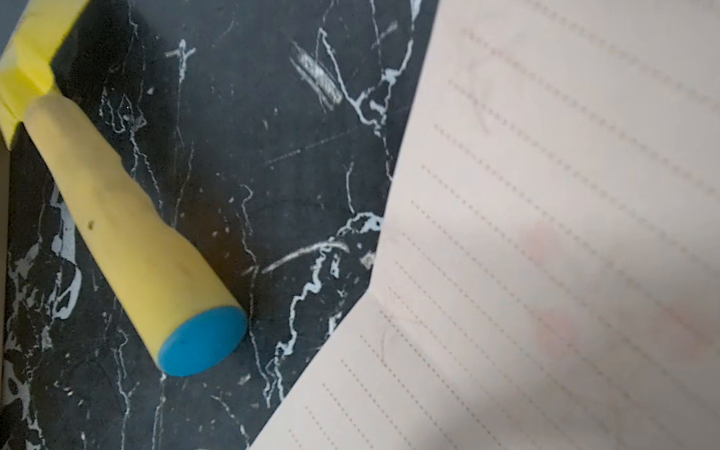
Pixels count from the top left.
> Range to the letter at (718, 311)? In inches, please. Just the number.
2.8
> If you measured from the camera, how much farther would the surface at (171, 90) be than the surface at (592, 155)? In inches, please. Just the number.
3.5
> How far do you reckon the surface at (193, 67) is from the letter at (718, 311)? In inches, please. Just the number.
6.6
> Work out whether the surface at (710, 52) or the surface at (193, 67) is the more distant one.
surface at (193, 67)
